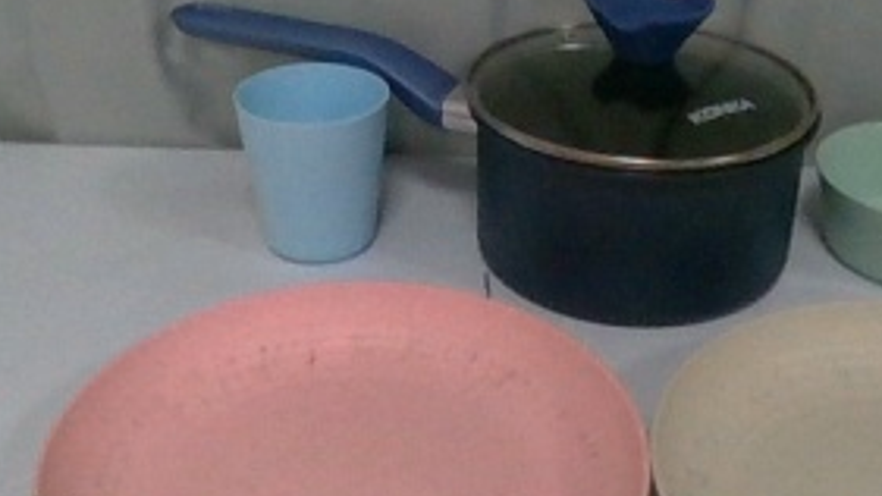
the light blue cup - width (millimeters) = 62
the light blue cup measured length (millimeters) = 103
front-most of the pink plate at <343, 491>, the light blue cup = pink plate
